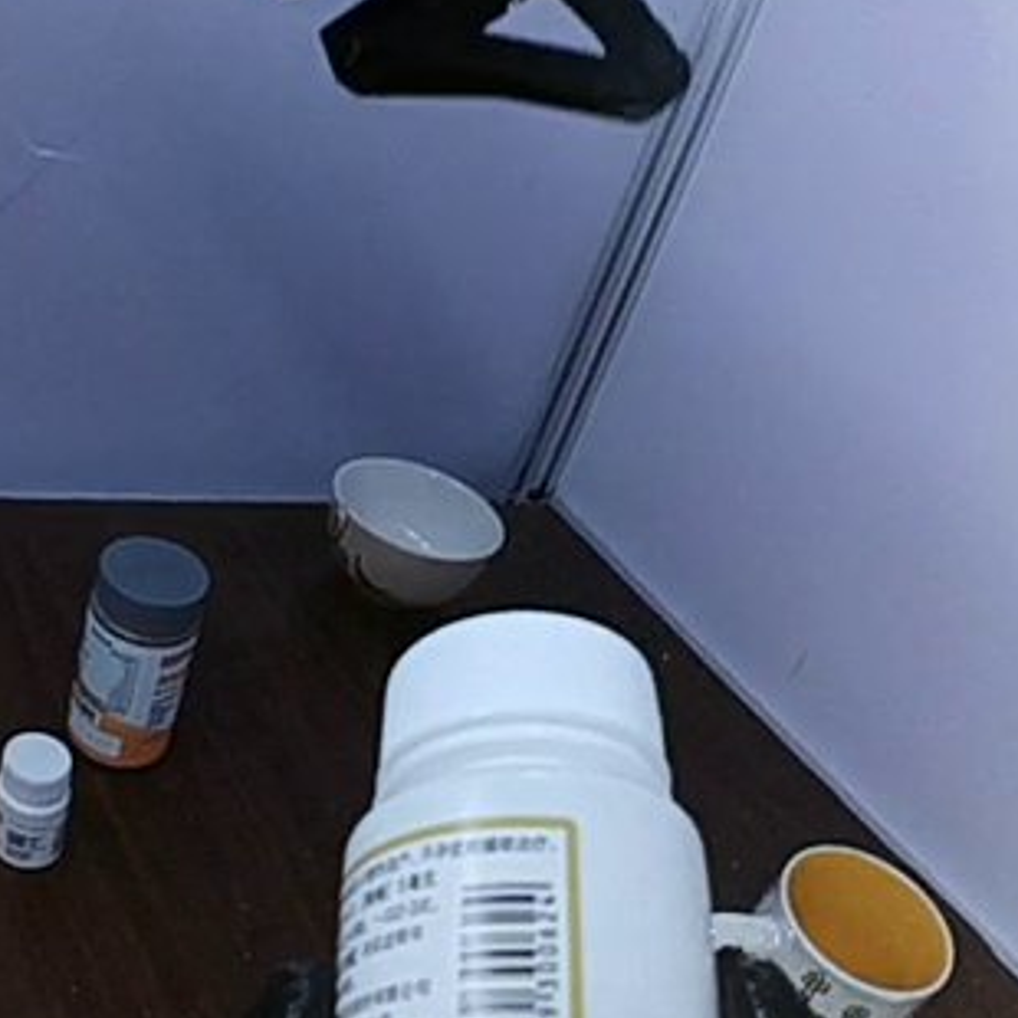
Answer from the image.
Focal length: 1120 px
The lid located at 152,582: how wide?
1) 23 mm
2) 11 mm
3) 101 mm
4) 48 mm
4)
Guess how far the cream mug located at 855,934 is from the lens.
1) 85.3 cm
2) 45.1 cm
2)
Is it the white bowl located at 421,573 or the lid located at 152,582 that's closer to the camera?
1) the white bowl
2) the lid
2)
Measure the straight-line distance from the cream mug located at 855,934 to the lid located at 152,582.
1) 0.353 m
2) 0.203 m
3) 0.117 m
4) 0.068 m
1)
